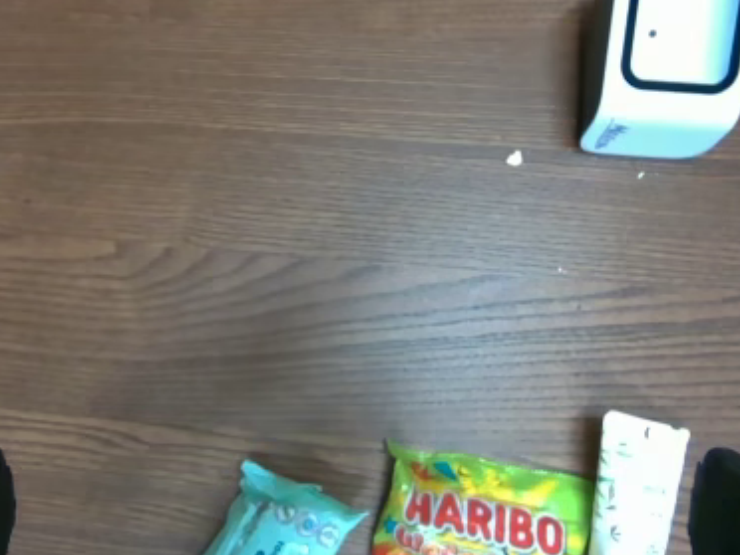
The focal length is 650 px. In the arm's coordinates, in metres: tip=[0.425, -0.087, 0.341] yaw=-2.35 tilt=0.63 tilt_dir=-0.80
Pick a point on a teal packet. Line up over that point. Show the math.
Teal packet: pixel (289, 524)
Where the gripper would land: (334, 398)
Error right in the image ≈ -0.027 m
Error up in the image ≈ -0.073 m
Image right, in the arm's axes = (cos(yaw), sin(yaw)) = (cos(-2.35), sin(-2.35)) = (-0.703, -0.711)
Image up, in the arm's axes = (-sin(yaw), cos(yaw)) = (0.711, -0.703)
Move = error right × image right + error up × image up = -0.027 × (-0.703, -0.711) + (-0.073) × (0.711, -0.703) = (-0.033, 0.071) m
New position = tip + move = (0.425, -0.087) + (-0.033, 0.071) = (0.392, -0.016) m
Length of the move = √((-0.033)² + 0.071²) = 0.078 m
Lined up before moving (within 0.02 m)? 0.078 ≥ 0.02, so no
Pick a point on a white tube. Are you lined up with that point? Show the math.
White tube: pixel (643, 444)
Where the gripper would land: (334, 398)
Error right in the image ≈ 0.192 m
Error up in the image ≈ -0.025 m
Image right, in the arm's axes = (cos(yaw), sin(yaw)) = (cos(-2.35), sin(-2.35)) = (-0.703, -0.711)
Image up, in the arm's axes = (-sin(yaw), cos(yaw)) = (0.711, -0.703)
Move = error right × image right + error up × image up = 0.192 × (-0.703, -0.711) + (-0.025) × (0.711, -0.703) = (-0.153, -0.119) m
New position = tip + move = (0.425, -0.087) + (-0.153, -0.119) = (0.272, -0.206) m
Length of the move = √((-0.153)² + (-0.119)²) = 0.194 m
Lined up (within 0.02 m)? 0.194 ≥ 0.02, so no
